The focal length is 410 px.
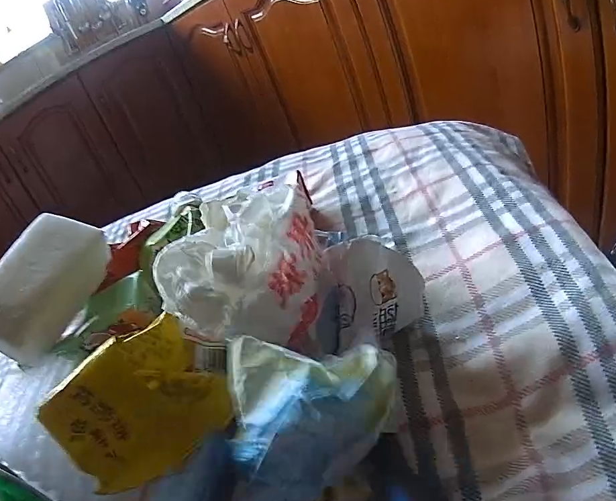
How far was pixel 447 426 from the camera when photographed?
132 millimetres

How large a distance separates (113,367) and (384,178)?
0.218 m

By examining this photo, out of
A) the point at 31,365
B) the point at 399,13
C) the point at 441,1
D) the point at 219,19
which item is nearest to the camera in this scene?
the point at 31,365

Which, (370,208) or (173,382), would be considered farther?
(370,208)

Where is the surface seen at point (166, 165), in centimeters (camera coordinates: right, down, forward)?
(-52.3, -33.5, 147.4)

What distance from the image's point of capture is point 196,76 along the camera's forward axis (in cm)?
138.1

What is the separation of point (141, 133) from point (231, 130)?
12.91 inches

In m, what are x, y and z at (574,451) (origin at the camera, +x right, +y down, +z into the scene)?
(0.091, 0.062, 0.105)

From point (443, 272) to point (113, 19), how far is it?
1885mm

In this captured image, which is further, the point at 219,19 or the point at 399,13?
the point at 219,19

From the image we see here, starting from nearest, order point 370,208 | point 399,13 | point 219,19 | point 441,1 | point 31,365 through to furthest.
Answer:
point 31,365, point 370,208, point 441,1, point 399,13, point 219,19

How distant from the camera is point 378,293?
6.01 inches

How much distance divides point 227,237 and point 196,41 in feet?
4.443

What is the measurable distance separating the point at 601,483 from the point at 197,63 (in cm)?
151.3

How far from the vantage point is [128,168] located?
1.392m

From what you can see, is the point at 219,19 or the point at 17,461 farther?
the point at 219,19

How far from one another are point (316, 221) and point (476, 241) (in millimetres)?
112

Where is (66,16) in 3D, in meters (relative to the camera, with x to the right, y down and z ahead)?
(-0.995, -1.073, 1.352)

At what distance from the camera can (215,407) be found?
0.120 metres

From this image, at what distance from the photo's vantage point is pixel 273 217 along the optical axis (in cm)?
13.8

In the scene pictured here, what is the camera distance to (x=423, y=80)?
0.729 meters

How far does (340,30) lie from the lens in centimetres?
79.6

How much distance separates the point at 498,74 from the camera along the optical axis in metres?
0.593
